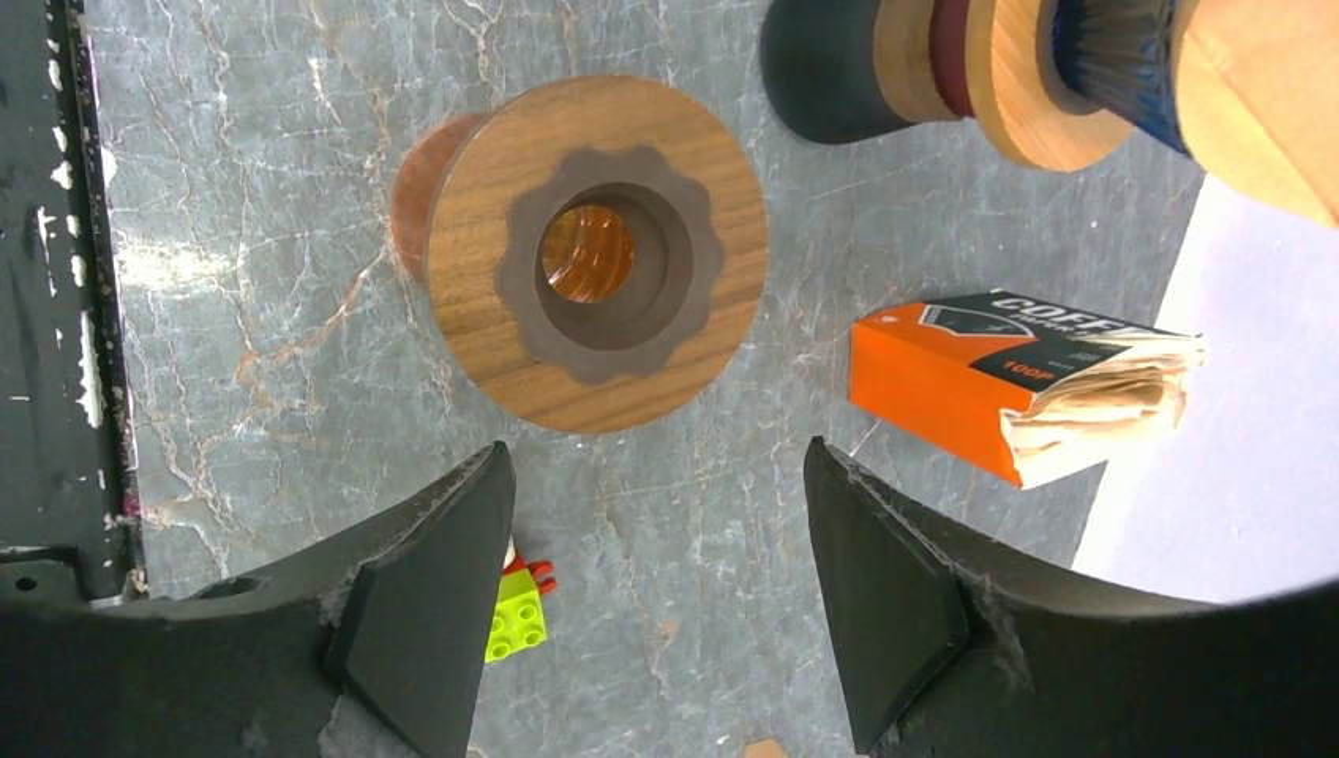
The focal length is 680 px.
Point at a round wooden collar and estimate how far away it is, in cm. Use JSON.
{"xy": [607, 141], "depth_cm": 17.7}
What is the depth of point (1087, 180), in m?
0.477
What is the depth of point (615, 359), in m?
0.196
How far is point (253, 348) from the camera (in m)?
0.282
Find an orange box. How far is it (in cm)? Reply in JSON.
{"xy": [956, 356], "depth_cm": 35.6}
